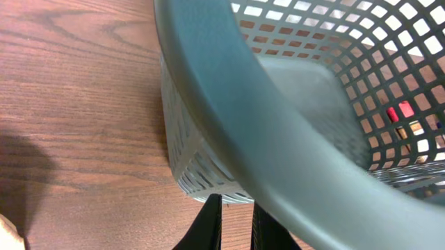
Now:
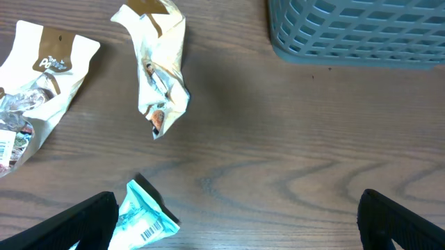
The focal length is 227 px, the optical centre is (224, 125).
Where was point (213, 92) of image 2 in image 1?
out of view
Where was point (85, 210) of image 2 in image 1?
on the gripper
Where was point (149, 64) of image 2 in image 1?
out of view
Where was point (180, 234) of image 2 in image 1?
out of view
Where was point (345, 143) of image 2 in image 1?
out of view
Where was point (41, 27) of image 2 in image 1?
out of view
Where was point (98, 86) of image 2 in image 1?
out of view
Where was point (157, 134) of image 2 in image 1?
out of view
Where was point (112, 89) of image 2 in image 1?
out of view
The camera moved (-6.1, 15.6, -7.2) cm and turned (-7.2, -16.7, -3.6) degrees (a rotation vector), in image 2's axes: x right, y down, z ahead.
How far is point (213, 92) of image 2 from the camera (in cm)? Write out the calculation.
Match in image 1: out of view, so can't triangulate
Estimated depth ≈ 35.4 cm
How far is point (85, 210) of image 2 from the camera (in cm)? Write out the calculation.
Match in image 1: it moves with the camera, so can't triangulate
Estimated depth ≈ 7.8 cm
